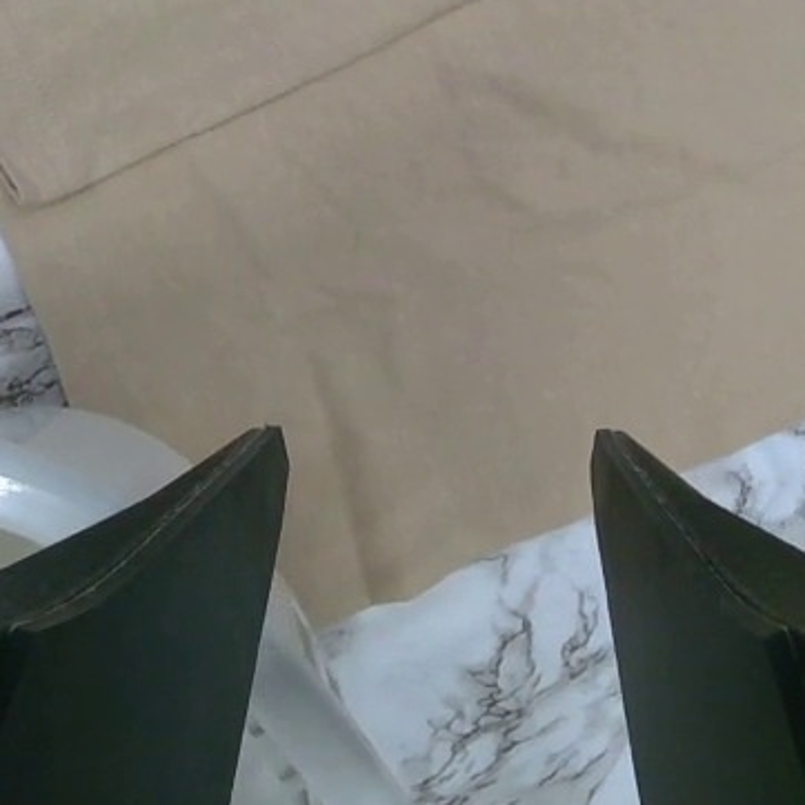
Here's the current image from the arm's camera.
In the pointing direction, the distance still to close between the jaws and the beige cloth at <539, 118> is 18 centimeters.
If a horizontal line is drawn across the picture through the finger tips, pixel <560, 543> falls below it.
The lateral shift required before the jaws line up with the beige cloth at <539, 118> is 3 centimeters to the right.
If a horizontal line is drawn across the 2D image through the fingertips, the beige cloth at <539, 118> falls above it.
